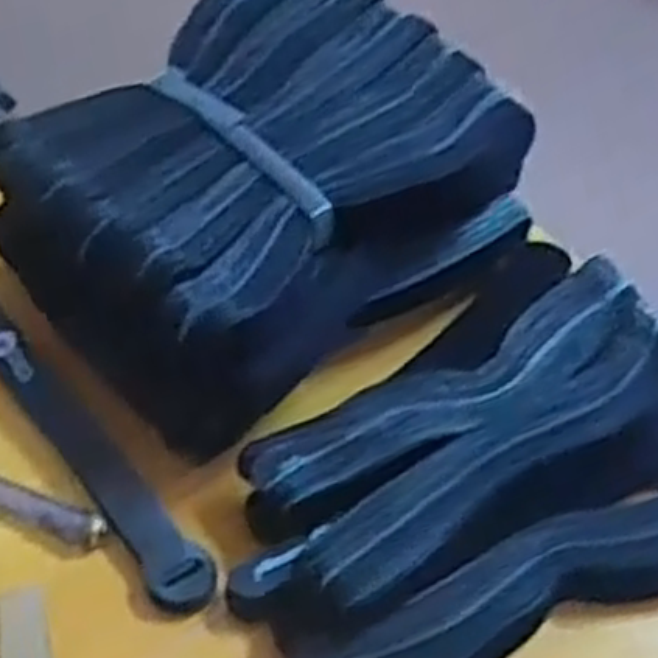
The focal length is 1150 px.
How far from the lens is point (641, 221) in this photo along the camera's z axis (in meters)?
1.858

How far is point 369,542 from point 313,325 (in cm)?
10.2

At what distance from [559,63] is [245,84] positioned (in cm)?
134.6

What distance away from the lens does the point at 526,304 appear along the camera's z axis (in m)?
0.531

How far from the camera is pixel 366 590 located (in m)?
0.420

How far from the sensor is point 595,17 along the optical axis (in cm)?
176.4

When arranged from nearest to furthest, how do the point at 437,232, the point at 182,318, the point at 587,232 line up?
the point at 182,318 → the point at 437,232 → the point at 587,232

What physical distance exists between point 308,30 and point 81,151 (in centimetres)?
12.2

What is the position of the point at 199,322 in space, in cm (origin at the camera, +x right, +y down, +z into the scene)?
(-4.9, -0.2, 43.2)

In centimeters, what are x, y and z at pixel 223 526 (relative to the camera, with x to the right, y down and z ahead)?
(-4.4, 8.2, 47.4)

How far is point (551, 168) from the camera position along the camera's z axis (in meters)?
1.879

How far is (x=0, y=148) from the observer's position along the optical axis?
50.7cm

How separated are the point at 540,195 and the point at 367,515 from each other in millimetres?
1519

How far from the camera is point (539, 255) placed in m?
0.549

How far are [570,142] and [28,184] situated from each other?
4.890 ft

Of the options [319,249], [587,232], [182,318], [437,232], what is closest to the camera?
[182,318]

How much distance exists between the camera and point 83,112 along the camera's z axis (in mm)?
520

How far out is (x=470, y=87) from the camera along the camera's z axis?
0.523 m

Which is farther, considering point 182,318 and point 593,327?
point 593,327

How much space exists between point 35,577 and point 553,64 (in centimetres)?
148.3

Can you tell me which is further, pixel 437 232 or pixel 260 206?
pixel 437 232

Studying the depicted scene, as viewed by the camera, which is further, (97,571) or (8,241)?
(8,241)

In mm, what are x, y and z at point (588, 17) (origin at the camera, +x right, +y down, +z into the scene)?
(376, -451, 1764)
